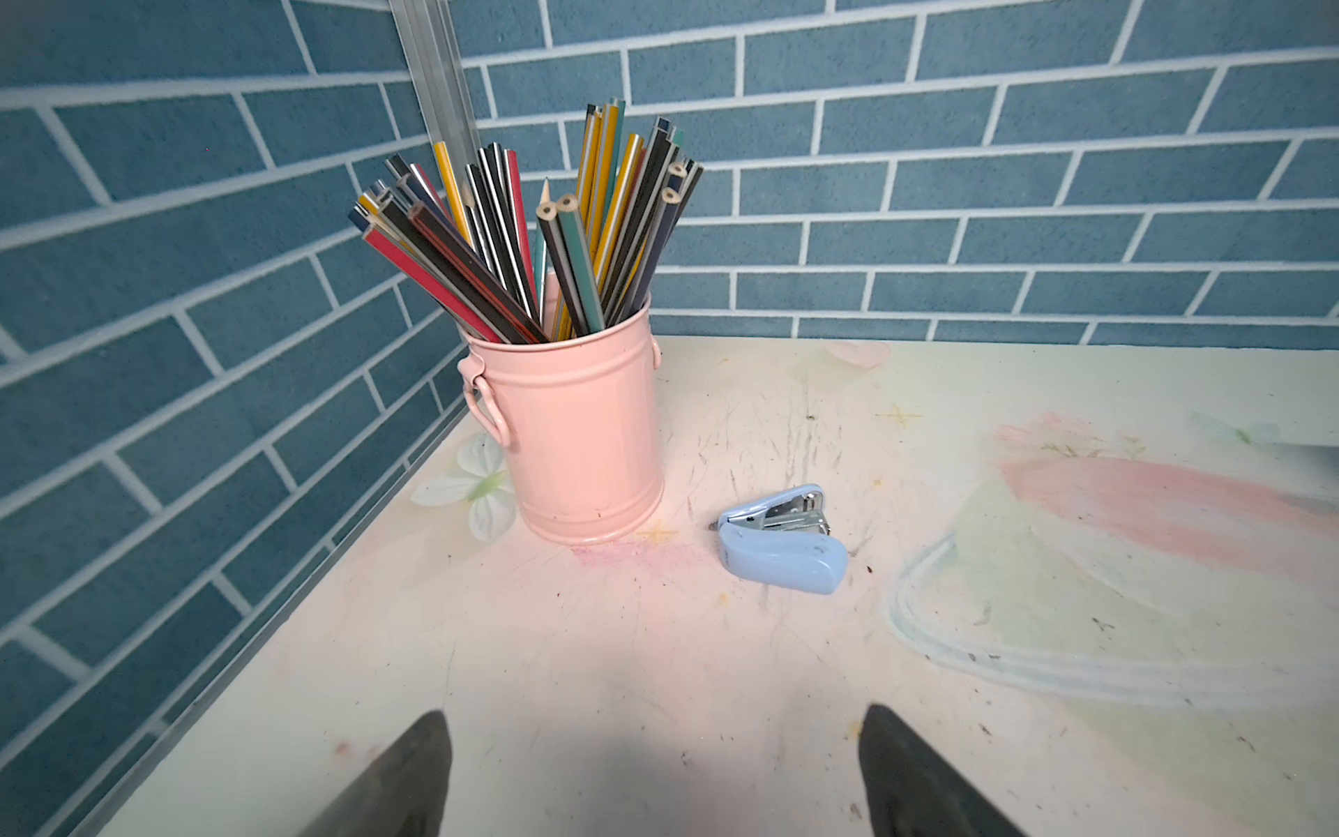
[request] Can you tell me if the small blue stapler at pixel <787, 538> is too wide for a gripper that opens to 11 centimetres? True or false?
[reply] false
[request] Which horizontal direction does the small blue stapler at pixel <787, 538> take toward the pink bucket at pixel <580, 435> in this image, right or left?
[reply] left
